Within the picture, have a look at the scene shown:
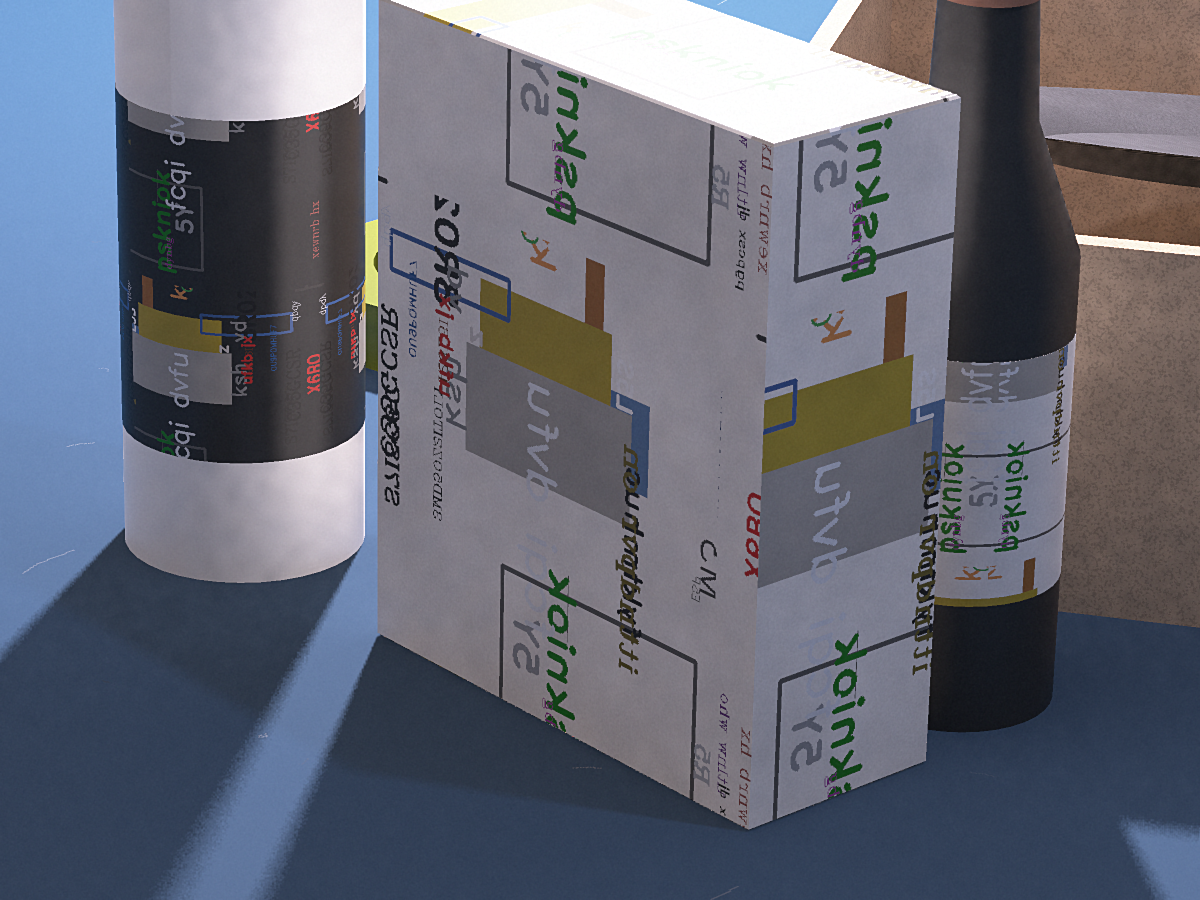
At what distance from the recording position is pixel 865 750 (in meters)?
1.28

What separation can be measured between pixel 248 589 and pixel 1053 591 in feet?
0.83

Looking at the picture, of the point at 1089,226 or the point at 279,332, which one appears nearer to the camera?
the point at 279,332

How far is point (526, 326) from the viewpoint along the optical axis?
1.28 meters

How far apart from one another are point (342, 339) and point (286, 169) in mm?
63

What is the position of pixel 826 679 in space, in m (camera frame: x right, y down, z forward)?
(0.063, 0.064, 1.256)

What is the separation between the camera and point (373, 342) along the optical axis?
1566 millimetres

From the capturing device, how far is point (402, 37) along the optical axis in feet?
4.23

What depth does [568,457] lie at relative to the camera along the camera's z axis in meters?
1.28

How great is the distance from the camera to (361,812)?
4.134 feet

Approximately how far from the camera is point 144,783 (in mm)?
1274

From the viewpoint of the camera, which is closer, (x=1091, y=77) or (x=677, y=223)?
(x=677, y=223)

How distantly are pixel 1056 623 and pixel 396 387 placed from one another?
0.674ft

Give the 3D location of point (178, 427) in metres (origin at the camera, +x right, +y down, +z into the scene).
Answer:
(-0.129, -0.007, 1.387)

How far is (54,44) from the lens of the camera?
1.91 m

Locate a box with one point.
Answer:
(665, 385)

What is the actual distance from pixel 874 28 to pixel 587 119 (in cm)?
39.4

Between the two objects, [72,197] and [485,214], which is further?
[72,197]
